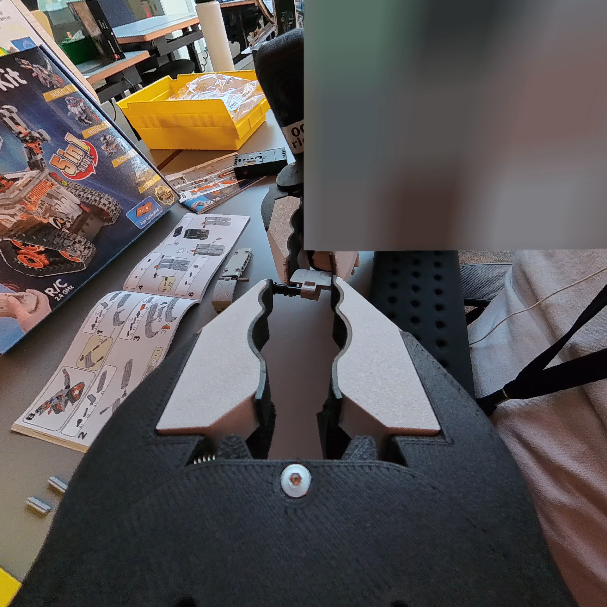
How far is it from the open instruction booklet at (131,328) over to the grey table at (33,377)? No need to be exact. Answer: roughly 12 centimeters
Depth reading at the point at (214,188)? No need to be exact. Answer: Its depth is about 50 centimeters.
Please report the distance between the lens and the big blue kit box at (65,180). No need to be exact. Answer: About 33 centimeters.
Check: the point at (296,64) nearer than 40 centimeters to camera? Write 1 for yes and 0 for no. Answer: 1
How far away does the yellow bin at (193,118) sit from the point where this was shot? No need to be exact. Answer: Around 56 centimeters.
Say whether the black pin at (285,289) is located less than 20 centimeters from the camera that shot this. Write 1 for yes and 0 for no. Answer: 1
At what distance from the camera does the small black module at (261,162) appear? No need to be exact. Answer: About 49 centimeters from the camera.
